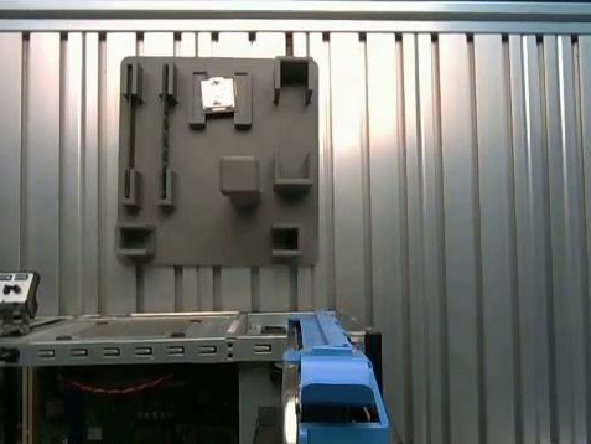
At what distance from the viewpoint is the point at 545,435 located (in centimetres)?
51.5

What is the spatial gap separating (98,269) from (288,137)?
0.24 m

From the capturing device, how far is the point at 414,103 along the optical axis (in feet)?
1.77

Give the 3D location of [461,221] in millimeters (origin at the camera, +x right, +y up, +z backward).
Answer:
(179, 0, -530)

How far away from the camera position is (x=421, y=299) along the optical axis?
0.52 m

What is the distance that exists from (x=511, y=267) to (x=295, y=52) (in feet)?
1.08

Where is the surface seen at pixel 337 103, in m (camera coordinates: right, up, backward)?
(0.045, 0.127, -0.534)

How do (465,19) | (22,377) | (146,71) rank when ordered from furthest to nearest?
1. (465,19)
2. (146,71)
3. (22,377)

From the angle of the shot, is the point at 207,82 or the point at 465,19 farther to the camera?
the point at 465,19

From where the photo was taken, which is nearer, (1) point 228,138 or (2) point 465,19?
(1) point 228,138

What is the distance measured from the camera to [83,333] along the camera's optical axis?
373mm

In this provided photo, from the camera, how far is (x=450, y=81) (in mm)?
543

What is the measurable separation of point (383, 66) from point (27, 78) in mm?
380

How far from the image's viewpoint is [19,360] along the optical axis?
327 mm

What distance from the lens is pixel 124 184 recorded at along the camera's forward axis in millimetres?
487

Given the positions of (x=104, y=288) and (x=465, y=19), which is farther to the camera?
(x=465, y=19)

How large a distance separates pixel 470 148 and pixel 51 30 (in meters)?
0.47

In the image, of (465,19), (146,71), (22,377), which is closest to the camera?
(22,377)

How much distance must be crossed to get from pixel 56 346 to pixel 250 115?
290 millimetres

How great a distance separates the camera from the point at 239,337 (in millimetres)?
338

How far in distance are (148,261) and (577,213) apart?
1.528 ft

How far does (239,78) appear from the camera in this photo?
0.51 metres

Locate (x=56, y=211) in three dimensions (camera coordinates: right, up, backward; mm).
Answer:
(-250, 11, -508)
